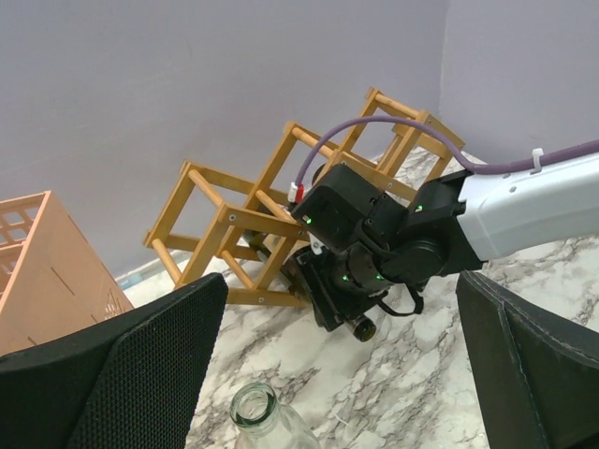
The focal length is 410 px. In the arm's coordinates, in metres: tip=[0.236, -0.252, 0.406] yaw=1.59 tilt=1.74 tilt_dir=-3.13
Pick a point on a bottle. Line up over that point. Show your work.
Bottle: at (272, 427)
Going straight down, the gripper lands: below the image
Gap right in the image ~ -0.055 m
Gap up in the image ~ 0.015 m
Image right, in the arm's axes = (cos(yaw), sin(yaw)) = (cos(1.59), sin(1.59)) = (-0.019, 1.000)
Image up, in the arm's axes = (-sin(yaw), cos(yaw)) = (-1.000, -0.019)
Move = gap right * image right + gap up * image up = -0.055 * (-0.019, 1.000) + 0.015 * (-1.000, -0.019) = (-0.014, -0.055) m
Target = tip + move = (0.236, -0.252) + (-0.014, -0.055) = (0.222, -0.307) m
Distance to move = sqrt((-0.014)**2 + (-0.055)**2) = 0.057 m
Lined up to begin with (within 0.02 m)? 0.057 >= 0.02, so no
